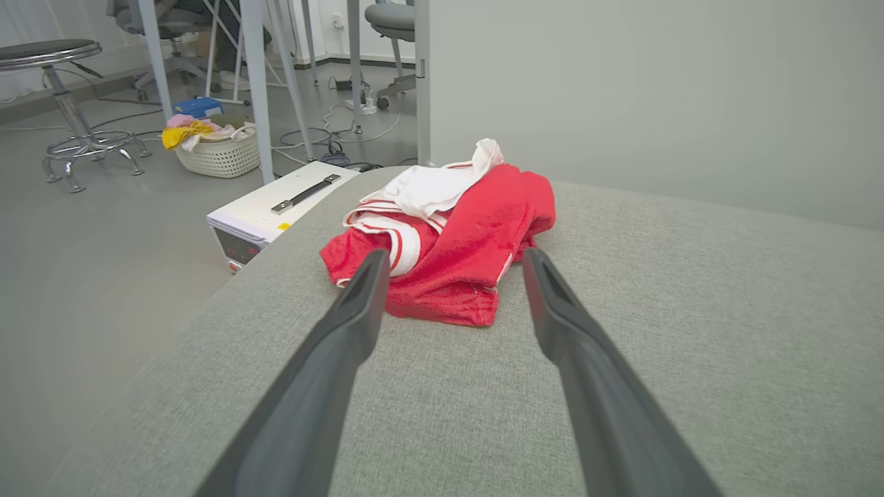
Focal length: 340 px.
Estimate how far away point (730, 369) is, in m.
0.219
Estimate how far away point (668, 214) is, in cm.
37.7
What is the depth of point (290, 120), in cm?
177.3
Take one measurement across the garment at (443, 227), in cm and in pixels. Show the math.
Physical size ≈ 17.7 cm
Opposite edges: (390, 313), (496, 143)
Size in the image = √((496 - 390)² + (313 - 143)²) = 200 px
